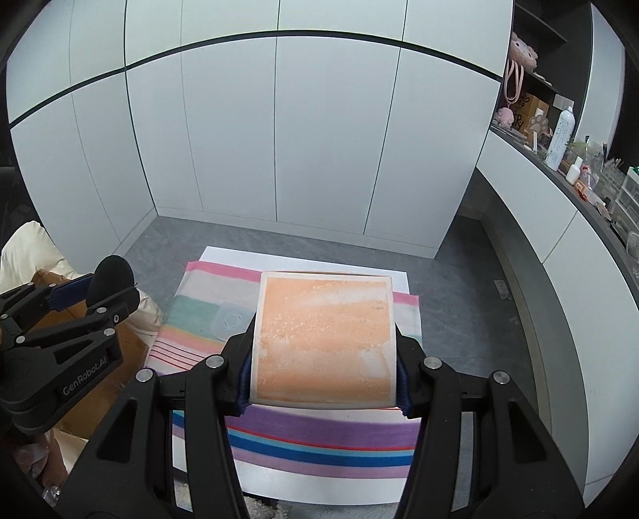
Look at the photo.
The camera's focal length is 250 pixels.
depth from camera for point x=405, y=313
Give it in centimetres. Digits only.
53.2
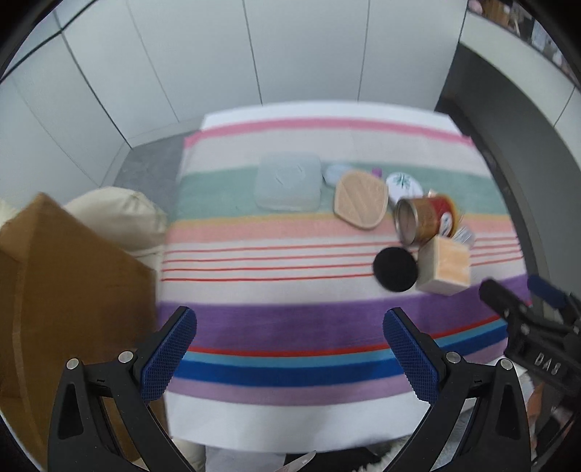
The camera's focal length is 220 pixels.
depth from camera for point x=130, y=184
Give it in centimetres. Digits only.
94.4
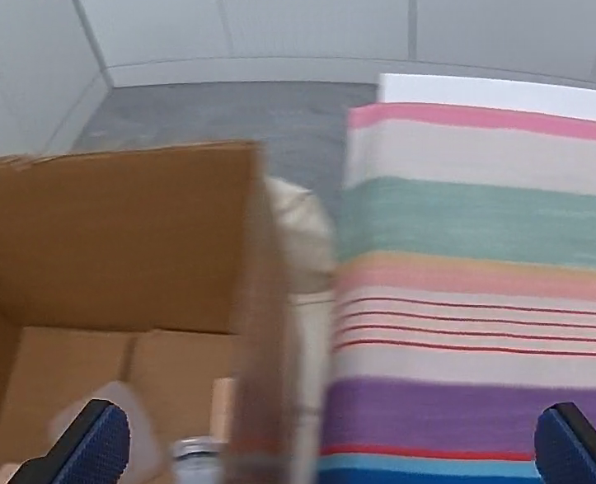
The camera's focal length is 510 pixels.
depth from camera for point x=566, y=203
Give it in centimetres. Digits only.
41.9
